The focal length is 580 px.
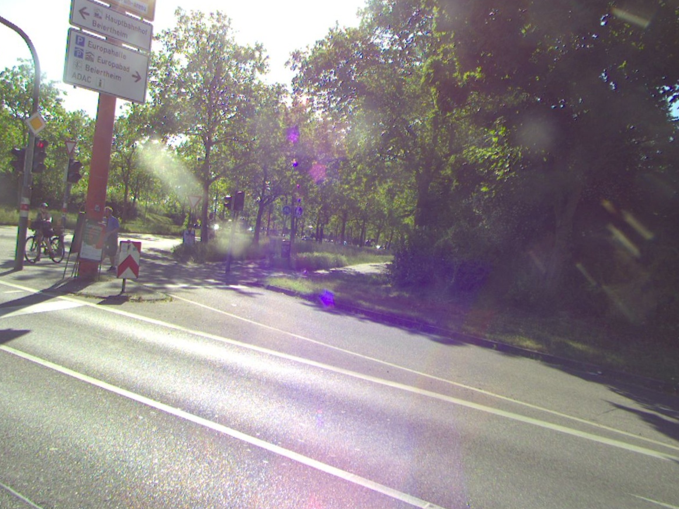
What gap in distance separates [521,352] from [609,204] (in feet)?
24.5

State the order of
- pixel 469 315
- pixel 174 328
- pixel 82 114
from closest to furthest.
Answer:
pixel 174 328, pixel 469 315, pixel 82 114

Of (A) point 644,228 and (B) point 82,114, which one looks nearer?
(A) point 644,228

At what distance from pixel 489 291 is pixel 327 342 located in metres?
7.47

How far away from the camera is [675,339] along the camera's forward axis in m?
12.1

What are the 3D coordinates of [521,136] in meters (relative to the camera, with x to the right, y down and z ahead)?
(3.79, -2.38, 12.33)

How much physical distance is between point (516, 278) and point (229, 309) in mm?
7875

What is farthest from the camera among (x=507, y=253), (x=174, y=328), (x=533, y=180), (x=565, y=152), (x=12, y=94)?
(x=12, y=94)

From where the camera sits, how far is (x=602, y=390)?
887 cm

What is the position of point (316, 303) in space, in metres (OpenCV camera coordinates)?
(-0.65, 1.25, 15.33)

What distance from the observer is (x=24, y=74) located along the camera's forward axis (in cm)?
3799

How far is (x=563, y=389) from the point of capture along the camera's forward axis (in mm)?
8465

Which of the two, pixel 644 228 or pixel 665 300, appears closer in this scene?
pixel 665 300

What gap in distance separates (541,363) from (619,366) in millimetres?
1251

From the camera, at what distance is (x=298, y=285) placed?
17499mm

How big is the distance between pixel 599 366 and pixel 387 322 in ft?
15.1

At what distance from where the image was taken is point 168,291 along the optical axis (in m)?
13.7

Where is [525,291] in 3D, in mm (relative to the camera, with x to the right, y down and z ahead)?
(4470, 849, 14334)

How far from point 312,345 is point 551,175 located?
714cm

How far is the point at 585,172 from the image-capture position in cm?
1237

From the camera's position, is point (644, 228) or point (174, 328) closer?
point (174, 328)

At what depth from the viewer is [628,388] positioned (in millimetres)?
9438

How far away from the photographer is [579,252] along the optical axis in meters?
16.2
